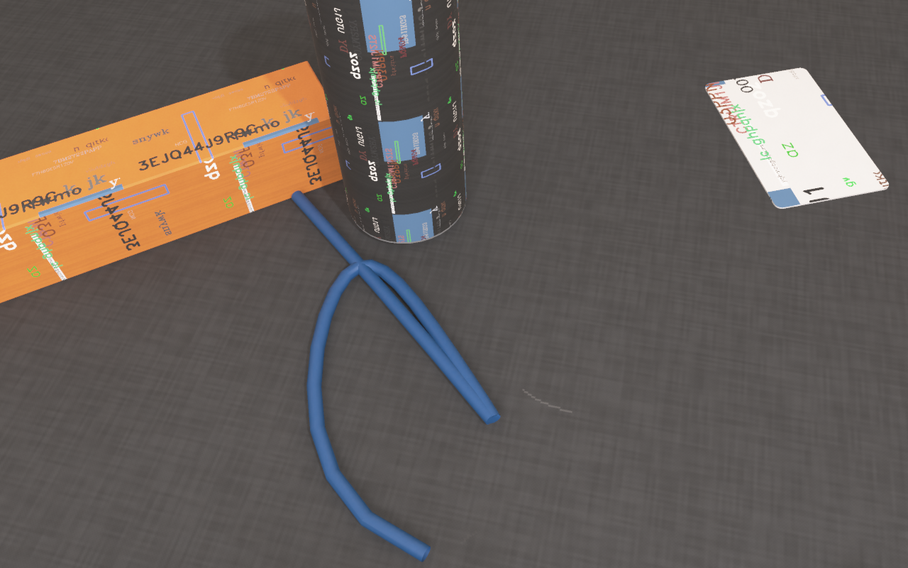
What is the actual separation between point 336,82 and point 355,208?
71 millimetres

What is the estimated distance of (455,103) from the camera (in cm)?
31.0

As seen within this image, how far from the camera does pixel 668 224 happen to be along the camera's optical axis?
35.8cm

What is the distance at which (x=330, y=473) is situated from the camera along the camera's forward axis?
289 mm

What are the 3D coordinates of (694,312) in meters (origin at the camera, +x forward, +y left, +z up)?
(0.330, -0.097, -0.011)

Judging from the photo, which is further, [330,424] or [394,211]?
[394,211]

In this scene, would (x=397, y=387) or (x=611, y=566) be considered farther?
(x=397, y=387)

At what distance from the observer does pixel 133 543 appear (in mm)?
283

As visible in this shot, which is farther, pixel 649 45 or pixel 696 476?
pixel 649 45

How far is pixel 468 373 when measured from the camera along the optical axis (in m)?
0.311

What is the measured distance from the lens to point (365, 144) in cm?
30.9

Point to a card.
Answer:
(794,138)

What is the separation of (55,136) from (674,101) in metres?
0.309

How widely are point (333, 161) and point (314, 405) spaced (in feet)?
0.395

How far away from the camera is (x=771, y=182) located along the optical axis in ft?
1.213

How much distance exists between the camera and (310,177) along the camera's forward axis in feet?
1.221

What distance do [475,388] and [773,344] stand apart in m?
0.118

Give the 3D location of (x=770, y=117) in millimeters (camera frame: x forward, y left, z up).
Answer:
(395, -153, 80)
